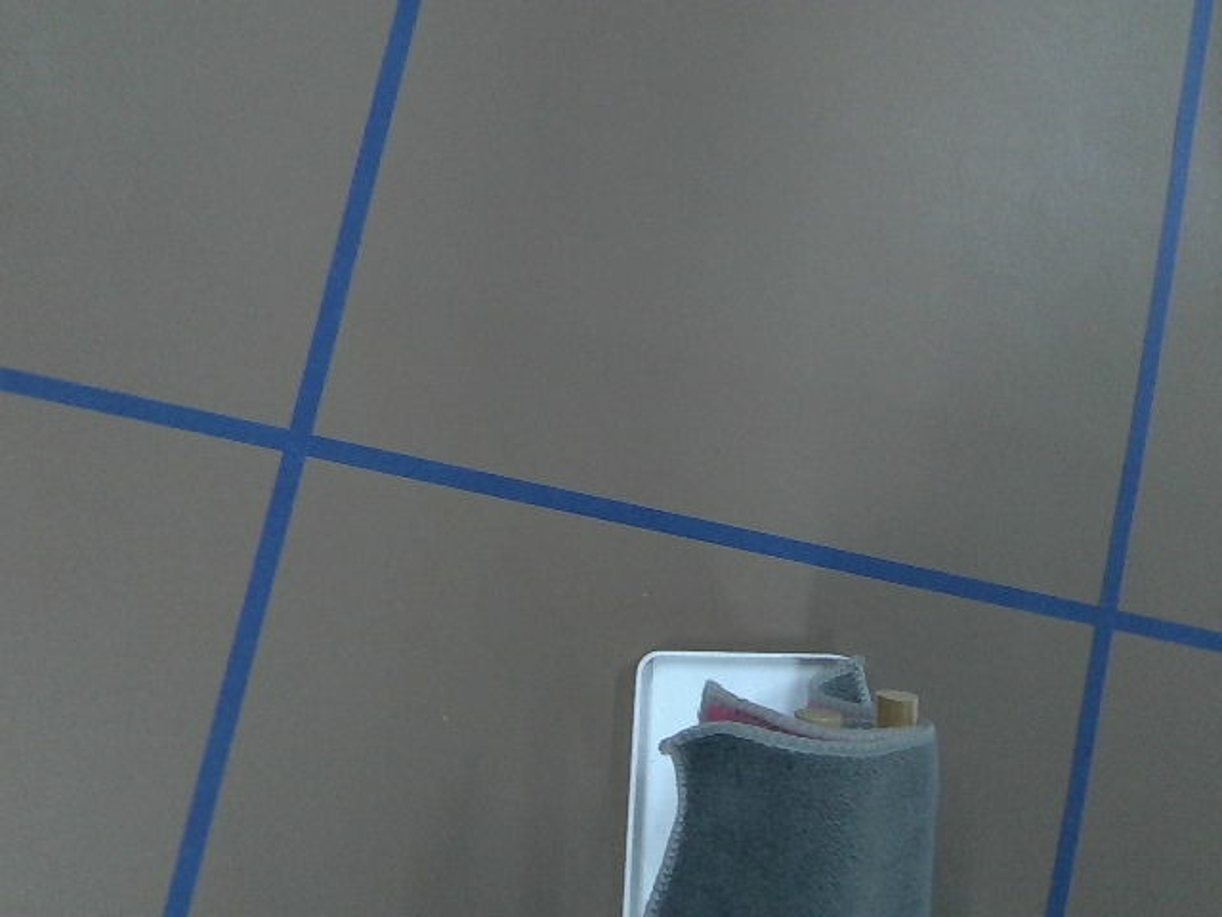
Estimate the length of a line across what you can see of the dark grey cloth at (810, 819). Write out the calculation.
Actual size ≈ 8.9 cm
Opposite edges: (676, 819), (934, 819)
Size in the image = 934 - 676 = 258 px
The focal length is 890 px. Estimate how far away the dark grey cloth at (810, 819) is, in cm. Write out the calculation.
Distance = focal length × actual size / size in the image = 890 × 8.9 / 258 = 30.7 cm
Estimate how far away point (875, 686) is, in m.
0.422
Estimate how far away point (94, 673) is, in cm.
36.8
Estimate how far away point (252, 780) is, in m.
0.376
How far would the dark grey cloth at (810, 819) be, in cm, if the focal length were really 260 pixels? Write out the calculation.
Distance = focal length × actual size / size in the image = 260 × 8.9 / 258 = 9.0 cm
